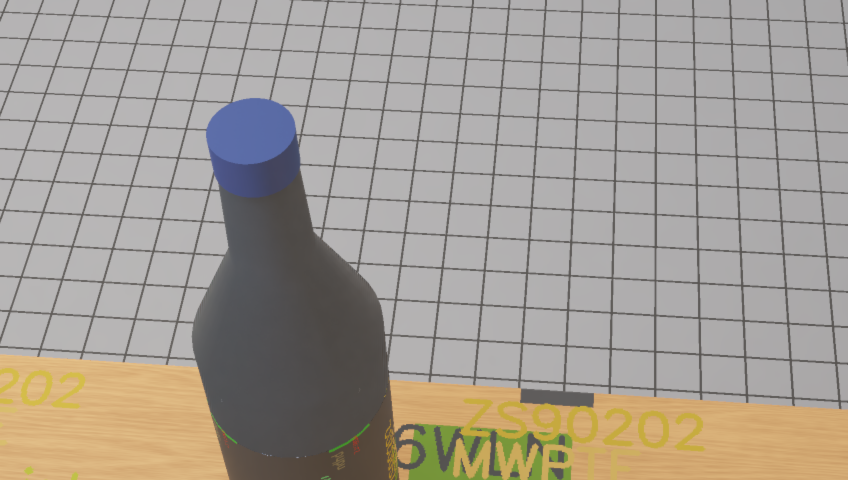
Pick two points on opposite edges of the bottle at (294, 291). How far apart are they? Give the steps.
Actual size ≈ 6.5 cm
Endpoints: (202, 301), (369, 284)
Apparent size = √((369 − 202)² + (301 − 284)²) = 168 px
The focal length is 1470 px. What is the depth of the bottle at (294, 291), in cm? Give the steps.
Depth = focal length × actual size ÷ apparent size = 1470 × 6.5 ÷ 168 = 56.9 cm
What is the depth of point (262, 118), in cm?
49.3
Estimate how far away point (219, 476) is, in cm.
75.1
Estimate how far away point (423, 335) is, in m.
1.68
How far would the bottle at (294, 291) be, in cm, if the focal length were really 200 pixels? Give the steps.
Depth = focal length × actual size ÷ apparent size = 200 × 6.5 ÷ 168 = 7.7 cm
